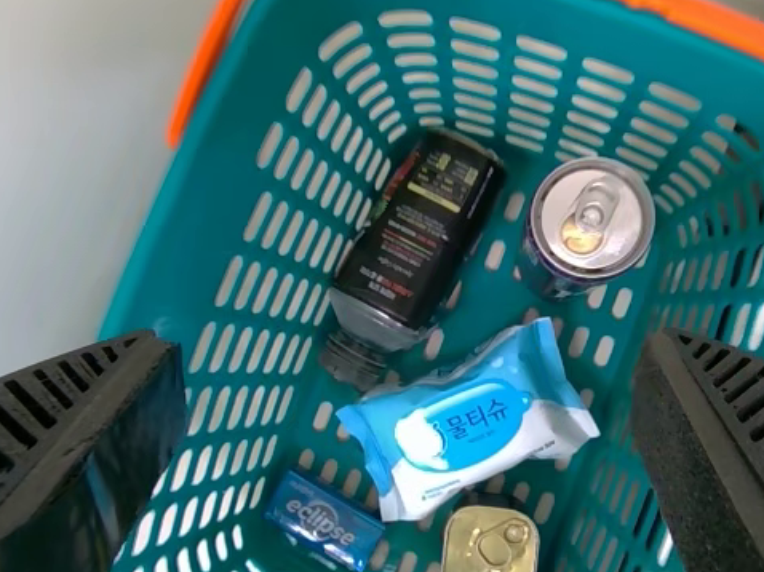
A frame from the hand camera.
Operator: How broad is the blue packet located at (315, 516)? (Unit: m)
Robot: 0.036 m
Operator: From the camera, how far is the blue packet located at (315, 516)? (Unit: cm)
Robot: 40.7 cm
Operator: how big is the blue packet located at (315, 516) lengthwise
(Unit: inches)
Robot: 2.9 in
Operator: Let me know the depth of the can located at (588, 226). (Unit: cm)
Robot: 27.9 cm
